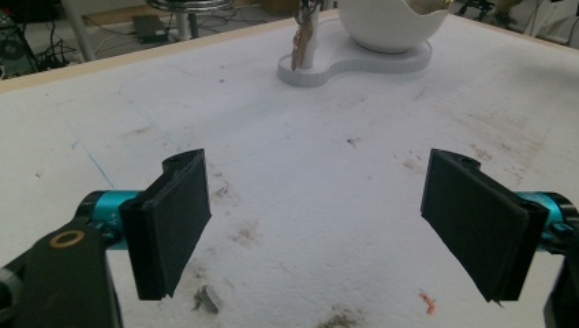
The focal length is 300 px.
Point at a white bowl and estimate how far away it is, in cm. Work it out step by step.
Position in the image: (387, 28)
Edge pixels: (344, 26), (439, 26)
Size in pixels = 439 − 344 = 95 px
Actual size ≈ 10.9 cm
Depth = focal length × actual size ÷ size in pixels = 300 × 10.9 ÷ 95 = 34.4 cm
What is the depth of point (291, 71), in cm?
31.9
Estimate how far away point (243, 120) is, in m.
0.267
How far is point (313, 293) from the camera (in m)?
0.156
